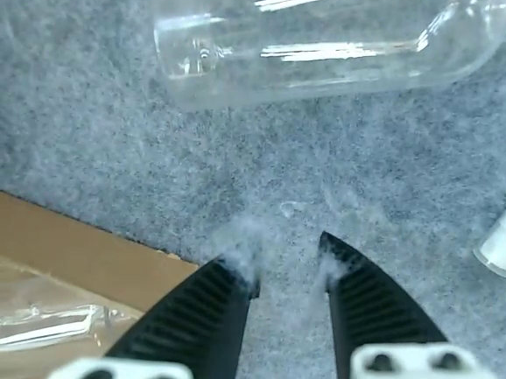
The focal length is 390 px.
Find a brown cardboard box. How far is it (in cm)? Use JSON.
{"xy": [71, 263], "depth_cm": 14.6}
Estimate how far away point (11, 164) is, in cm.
16.1
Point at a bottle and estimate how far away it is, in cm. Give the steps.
Location: (240, 41)
Edge pixels: (156, 44), (500, 44)
Apparent size = 500 − 156 = 344 px
Physical size ≈ 11.7 cm
Distance from the camera = focal length × physical size / apparent size = 390 × 11.7 / 344 = 13.3 cm
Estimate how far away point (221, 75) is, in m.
0.14
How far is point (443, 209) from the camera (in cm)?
16.3
